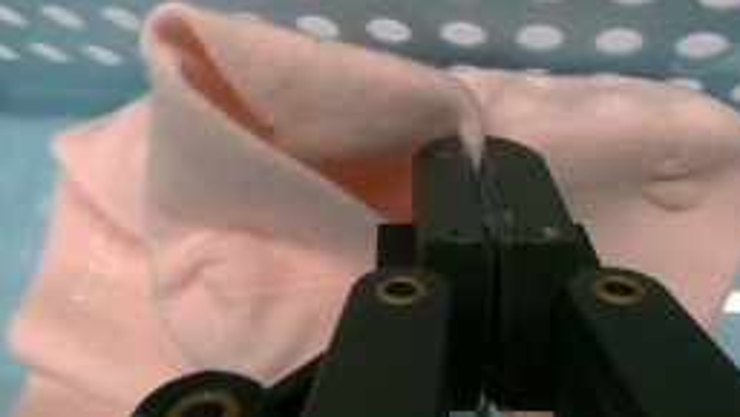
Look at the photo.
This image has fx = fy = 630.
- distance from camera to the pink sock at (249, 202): 0.118 meters
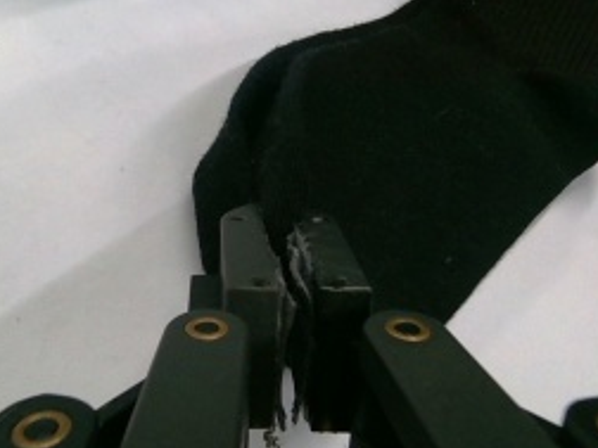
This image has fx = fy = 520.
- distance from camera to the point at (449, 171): 0.175 meters
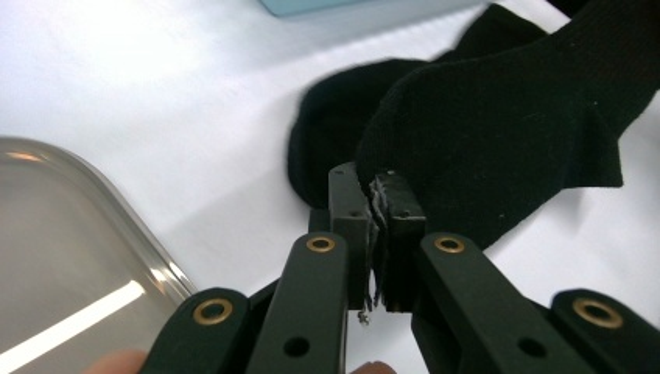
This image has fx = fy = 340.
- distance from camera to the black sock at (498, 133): 0.154 meters
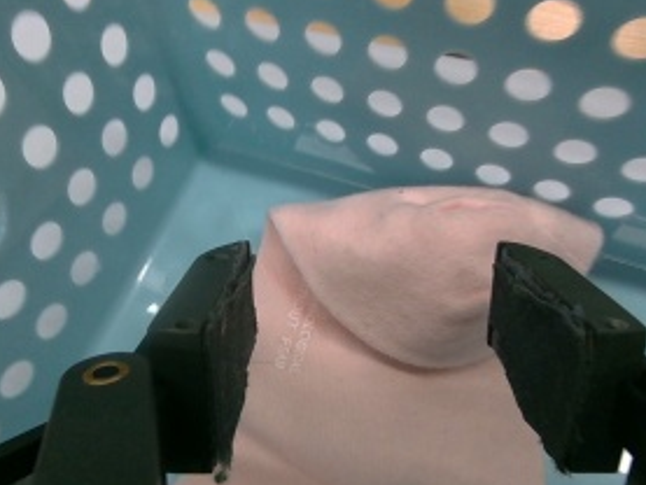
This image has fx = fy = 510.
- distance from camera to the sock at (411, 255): 0.118 meters
